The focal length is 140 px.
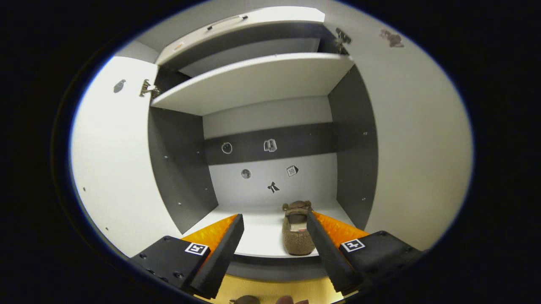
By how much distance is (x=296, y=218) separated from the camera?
12.41 inches

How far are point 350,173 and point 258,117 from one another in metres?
0.386

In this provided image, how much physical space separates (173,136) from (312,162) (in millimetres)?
488

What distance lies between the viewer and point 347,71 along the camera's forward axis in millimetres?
219

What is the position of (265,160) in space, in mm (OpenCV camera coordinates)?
(-23, 21, 510)

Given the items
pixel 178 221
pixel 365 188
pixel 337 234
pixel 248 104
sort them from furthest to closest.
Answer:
pixel 248 104
pixel 178 221
pixel 365 188
pixel 337 234

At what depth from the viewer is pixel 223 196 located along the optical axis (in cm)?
55.3

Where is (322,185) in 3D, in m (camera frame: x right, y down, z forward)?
(0.199, 0.135, 0.487)

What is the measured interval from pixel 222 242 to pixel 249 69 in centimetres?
30.4

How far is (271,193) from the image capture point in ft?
1.705

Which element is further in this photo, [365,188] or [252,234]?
[252,234]

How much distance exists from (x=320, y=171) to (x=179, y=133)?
20.61 inches

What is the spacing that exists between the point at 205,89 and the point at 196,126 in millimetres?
248

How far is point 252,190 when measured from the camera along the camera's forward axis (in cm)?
53.0

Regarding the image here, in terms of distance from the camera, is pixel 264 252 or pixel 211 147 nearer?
pixel 264 252

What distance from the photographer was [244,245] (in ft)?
0.899

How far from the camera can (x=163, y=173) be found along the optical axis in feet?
0.917

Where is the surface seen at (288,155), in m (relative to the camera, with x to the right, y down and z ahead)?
(0.065, 0.001, 0.497)

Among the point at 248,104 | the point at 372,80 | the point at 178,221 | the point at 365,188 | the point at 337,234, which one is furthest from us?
the point at 248,104

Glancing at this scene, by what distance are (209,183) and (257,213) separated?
0.248 meters

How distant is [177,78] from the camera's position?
11.66 inches

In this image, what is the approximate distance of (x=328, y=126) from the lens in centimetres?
45.9

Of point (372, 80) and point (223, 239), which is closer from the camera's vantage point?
point (223, 239)
